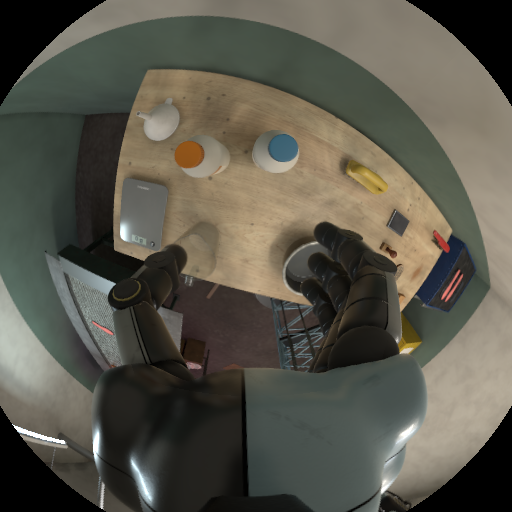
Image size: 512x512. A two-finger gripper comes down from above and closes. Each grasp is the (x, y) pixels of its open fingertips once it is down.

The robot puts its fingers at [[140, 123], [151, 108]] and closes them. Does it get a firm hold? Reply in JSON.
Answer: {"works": true}

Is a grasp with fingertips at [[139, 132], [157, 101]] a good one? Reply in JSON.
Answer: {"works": true}

